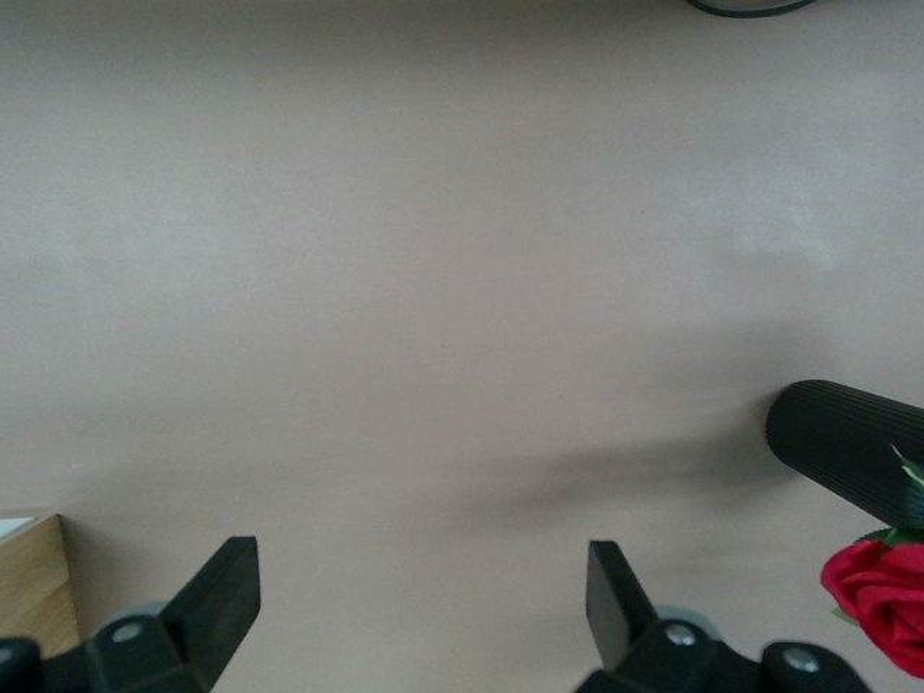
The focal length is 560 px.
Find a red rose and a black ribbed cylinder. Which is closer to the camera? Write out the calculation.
Red rose: at (874, 581), depth ≈ 24.1 cm
Black ribbed cylinder: at (835, 432), depth ≈ 47.1 cm
Comparison: 24.1 < 47.1
Answer: red rose
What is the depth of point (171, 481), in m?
0.588
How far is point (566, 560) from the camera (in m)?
0.595
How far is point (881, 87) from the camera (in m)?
0.534
